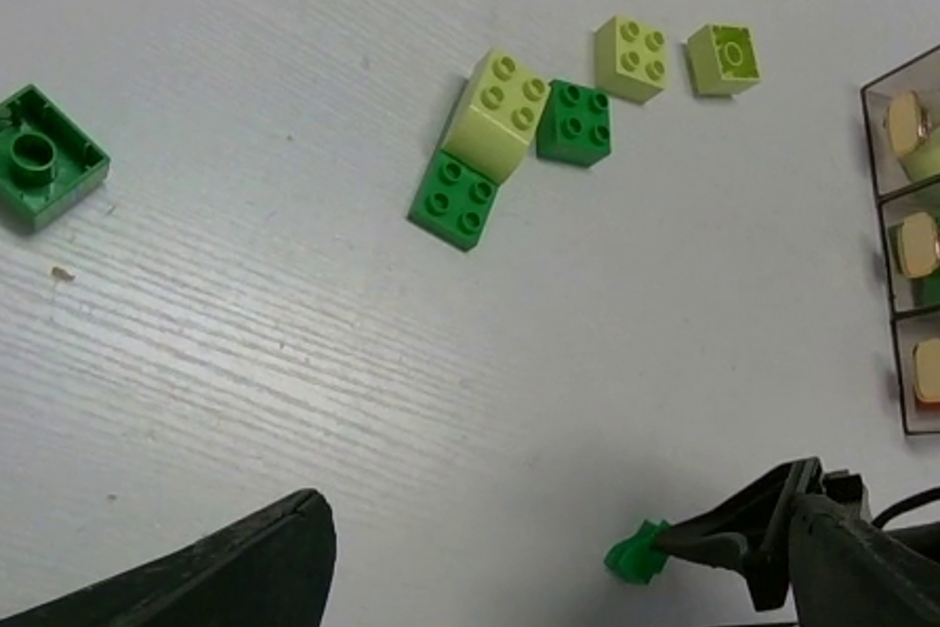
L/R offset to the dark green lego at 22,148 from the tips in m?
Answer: 0.183 left
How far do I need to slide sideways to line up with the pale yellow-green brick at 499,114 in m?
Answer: 0.035 left
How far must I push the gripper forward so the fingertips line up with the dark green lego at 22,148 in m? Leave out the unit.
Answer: 0.157
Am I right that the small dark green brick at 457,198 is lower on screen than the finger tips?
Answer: no
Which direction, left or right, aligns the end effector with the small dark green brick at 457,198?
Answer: left
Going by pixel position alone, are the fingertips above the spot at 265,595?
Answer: yes
